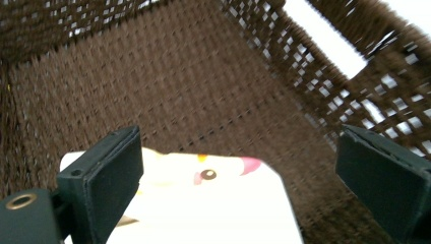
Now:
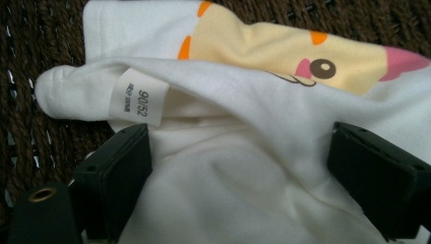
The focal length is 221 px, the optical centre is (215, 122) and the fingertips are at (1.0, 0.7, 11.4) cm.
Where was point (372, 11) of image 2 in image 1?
[235, 134]
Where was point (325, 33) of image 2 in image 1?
[206, 153]
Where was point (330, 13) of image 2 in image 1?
[213, 138]
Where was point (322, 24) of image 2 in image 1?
[209, 146]
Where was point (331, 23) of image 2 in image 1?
[214, 144]
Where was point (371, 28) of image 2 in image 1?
[236, 144]
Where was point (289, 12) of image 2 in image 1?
[189, 141]
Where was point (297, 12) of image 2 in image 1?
[193, 141]
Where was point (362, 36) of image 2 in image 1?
[232, 149]
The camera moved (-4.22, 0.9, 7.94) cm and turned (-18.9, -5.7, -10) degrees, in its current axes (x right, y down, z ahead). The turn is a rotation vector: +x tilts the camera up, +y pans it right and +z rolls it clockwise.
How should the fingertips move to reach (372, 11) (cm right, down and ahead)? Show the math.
Same point in image 1: (235, 134)
Lens distortion: small
Without the rotation = (235, 134) rotated by (18.9, 5.7, 10) degrees = (263, 65)
Shift in x = 263 - 372 = -109 px
Pixels from centre = 263 - 215 = 48 px
Depth = (focal length · move right - pixels from centre · move ahead) / shift = (221 · (-4.22) - 48 · 7.94) / (-109) = (-932.62 - 381.12) / (-109) = -1313.74 / (-109) = 12.1 cm
Right of the camera = (x - centre x) · depth / focal length = (372 - 215) · 12.1 / 221 = 8.6 cm
Down from the camera = (y - centre y) · depth / focal length = (11 - 122) · 12.1 / 221 = -6.1 cm
Offset = (right, down, depth) - fingertips = (8.6, -6.1, 12.1) - (1.0, 0.7, 11.4) = (7.6, -6.8, 0.7) cm
Would the fingertips close on that exact spot? no
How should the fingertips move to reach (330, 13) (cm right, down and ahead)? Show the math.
Same point in image 1: (213, 138)
Lens distortion: small
Without the rotation = (213, 138) rotated by (18.9, 5.7, 10) degrees = (239, 65)
Shift in x = 239 - 330 = -91 px
Pixels from centre = 239 - 215 = 24 px
Depth = (focal length · move right - pixels from centre · move ahead) / shift = (221 · (-4.22) - 24 · 7.94) / (-91) = (-932.62 - 190.56) / (-91) = -1123.18 / (-91) = 12.3 cm
Right of the camera = (x - centre x) · depth / focal length = (330 - 215) · 12.3 / 221 = 6.4 cm
Down from the camera = (y - centre y) · depth / focal length = (13 - 122) · 12.3 / 221 = -6.1 cm
Offset = (right, down, depth) - fingertips = (6.4, -6.1, 12.3) - (1.0, 0.7, 11.4) = (5.4, -6.8, 0.9) cm
Would the fingertips close on that exact spot? no
